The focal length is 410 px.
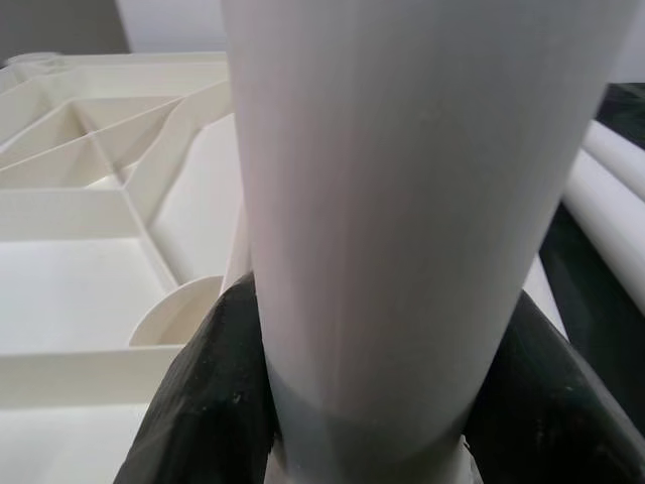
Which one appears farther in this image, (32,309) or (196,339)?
(32,309)

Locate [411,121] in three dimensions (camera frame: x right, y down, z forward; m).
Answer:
(0.010, -0.013, 0.045)

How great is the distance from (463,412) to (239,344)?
0.035 meters

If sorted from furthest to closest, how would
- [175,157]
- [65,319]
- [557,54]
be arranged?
[175,157]
[65,319]
[557,54]

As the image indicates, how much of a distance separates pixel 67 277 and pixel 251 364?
0.173 m

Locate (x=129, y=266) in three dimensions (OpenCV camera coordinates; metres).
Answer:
(-0.091, 0.014, 0.194)

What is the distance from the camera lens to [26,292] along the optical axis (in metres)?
0.185

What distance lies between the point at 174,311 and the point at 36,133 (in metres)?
0.233

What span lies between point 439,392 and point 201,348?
0.113 feet

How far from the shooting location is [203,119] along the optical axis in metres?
0.321

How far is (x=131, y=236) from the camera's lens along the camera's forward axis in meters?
0.209

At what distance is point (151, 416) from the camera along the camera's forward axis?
57 mm

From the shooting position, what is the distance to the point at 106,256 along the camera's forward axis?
20.2 cm

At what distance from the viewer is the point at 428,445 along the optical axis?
0.061m

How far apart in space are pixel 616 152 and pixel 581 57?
8.39 inches

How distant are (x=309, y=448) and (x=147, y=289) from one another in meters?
0.138

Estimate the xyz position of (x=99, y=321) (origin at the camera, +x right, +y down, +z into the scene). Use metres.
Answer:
(-0.090, 0.034, 0.165)

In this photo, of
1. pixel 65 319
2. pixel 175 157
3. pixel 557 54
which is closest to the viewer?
pixel 557 54

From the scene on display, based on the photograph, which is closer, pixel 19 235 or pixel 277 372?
pixel 277 372

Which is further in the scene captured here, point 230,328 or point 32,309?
point 32,309

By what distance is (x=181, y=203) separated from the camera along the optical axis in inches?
8.97

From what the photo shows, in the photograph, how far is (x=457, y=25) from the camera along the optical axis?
40mm

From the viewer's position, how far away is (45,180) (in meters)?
0.246
